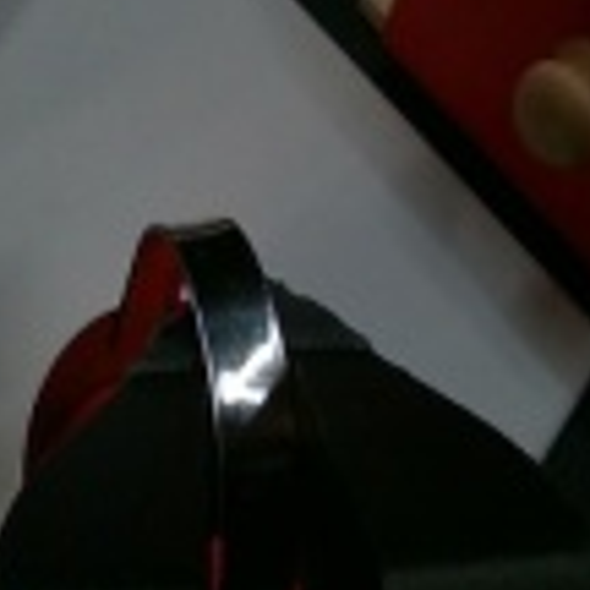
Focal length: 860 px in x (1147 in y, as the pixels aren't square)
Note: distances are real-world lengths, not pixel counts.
Estimate the distance that separates the point at x=549, y=199 and the point at x=445, y=472. A rough figure will do. Reply in plain English. Answer: I'd say 0.19 metres.
From where the camera sits, does the point at x=445, y=472 lie nearer than the point at x=505, y=303? Reply YES or NO. Answer: YES
distance camera the point at x=166, y=188
A rough figure will do. Reply in plain English. Answer: It's about 0.25 metres away.
i need the depth for the point at x=84, y=68
A rough figure will do. Reply in plain English. Answer: The depth is 0.26 metres.
please estimate depth for the point at x=549, y=199
A rough figure will do. Reply in plain English. Answer: It's about 0.26 metres away.
Report the depth value at the point at x=488, y=177. A rough figure will do. Reply in plain English. Answer: I'd say 0.28 metres.
